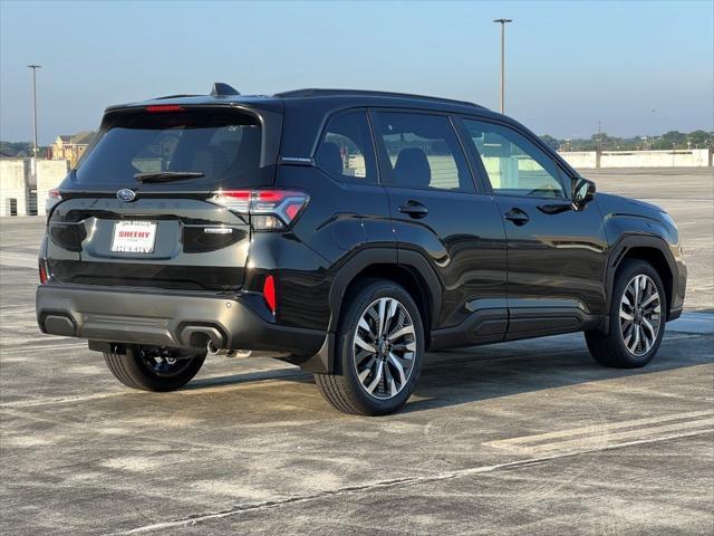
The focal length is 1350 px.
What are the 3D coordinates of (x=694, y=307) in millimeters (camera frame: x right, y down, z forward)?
(3391, 398, 13539)

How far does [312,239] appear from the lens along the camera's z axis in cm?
712

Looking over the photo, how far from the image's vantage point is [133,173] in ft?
24.5

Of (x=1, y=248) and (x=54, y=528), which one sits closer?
(x=54, y=528)

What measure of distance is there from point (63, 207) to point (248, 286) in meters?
1.36

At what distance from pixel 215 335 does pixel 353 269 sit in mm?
871

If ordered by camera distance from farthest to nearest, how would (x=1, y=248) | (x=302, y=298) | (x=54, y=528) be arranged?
(x=1, y=248) > (x=302, y=298) > (x=54, y=528)

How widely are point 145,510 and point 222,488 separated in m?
0.47

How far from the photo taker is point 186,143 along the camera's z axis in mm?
7383

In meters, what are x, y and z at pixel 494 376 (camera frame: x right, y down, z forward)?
(0.94, 0.74, 9.23)

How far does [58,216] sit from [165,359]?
1365 mm

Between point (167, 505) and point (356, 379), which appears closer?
point (167, 505)

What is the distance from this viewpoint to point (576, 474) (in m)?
6.20

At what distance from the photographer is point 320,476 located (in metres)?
6.16

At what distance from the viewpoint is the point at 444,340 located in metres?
8.05

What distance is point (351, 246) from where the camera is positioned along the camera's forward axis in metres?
7.35

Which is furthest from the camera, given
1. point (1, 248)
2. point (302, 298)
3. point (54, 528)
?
point (1, 248)

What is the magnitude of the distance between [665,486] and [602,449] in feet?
2.62

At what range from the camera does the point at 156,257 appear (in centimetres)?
721

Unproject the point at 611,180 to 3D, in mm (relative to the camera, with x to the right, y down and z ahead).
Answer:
(12345, -4241, 65250)

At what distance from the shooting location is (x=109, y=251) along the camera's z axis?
7.40 m

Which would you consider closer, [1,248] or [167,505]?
[167,505]

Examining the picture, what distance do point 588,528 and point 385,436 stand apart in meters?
2.02
